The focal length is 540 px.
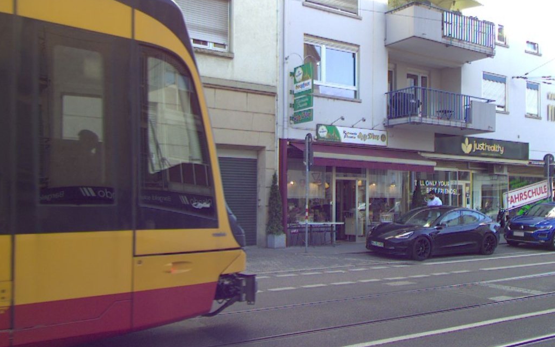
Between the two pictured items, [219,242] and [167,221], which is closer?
[167,221]

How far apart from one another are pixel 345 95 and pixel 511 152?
9.35 m

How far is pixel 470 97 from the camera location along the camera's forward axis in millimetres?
19409

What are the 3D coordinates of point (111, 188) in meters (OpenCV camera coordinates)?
(-1.36, 0.12, 4.46)

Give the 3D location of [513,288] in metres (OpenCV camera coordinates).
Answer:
(3.88, 1.81, 8.61)

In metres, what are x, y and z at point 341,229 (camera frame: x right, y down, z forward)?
(2.36, 1.99, 19.74)

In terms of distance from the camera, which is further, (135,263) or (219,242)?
(219,242)

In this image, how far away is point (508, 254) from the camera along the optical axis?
1472cm

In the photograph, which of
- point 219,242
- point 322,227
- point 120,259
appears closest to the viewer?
point 120,259

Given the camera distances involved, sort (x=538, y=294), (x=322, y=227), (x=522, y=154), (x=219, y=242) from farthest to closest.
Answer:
1. (x=522, y=154)
2. (x=322, y=227)
3. (x=538, y=294)
4. (x=219, y=242)

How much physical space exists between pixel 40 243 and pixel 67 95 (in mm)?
1125

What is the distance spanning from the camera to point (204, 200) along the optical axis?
507 centimetres

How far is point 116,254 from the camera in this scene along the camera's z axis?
446 cm

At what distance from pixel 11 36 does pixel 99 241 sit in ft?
5.29

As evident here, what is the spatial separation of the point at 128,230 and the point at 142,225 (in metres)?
0.13

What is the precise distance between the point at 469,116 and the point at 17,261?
1791 centimetres

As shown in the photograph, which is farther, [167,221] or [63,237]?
[167,221]

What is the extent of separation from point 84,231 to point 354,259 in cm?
1024

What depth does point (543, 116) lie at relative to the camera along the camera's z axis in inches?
954

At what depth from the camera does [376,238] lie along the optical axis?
14.7 meters

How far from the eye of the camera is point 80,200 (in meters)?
4.28

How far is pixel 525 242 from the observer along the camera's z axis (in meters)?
18.1

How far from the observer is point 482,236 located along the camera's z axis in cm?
1621
